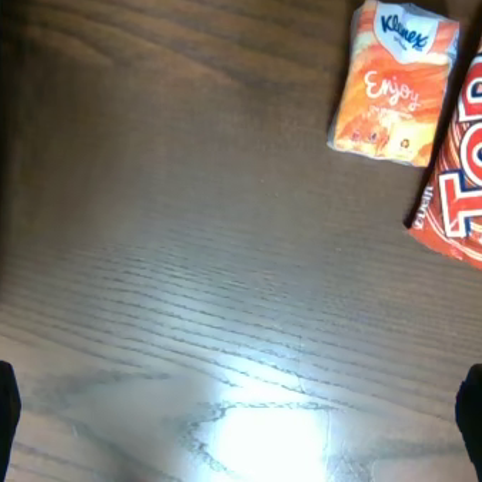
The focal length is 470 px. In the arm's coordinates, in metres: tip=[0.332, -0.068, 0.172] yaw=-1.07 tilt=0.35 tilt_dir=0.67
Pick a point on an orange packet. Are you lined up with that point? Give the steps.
Orange packet: at (404, 37)
Spot straight below the gripper: (251, 248)
Gap right in the picture: about 0.074 m
Gap up in the picture: about 0.112 m
Picture right, in the arm's axes = (cos(yaw), sin(yaw)) = (cos(-1.07), sin(-1.07)) = (0.480, -0.877)
Picture up, in the arm's axes = (-sin(yaw), cos(yaw)) = (0.877, 0.480)
Move = gap right * picture right + gap up * picture up = 0.074 * (0.480, -0.877) + 0.112 * (0.877, 0.480) = (0.134, -0.011) m
New position = tip + move = (0.332, -0.068) + (0.134, -0.011) = (0.466, -0.079) m
Length of the move = sqrt(0.134^2 + (-0.011)^2) = 0.134 m
Lined up (within 0.02 m)? 0.134 >= 0.02, so no
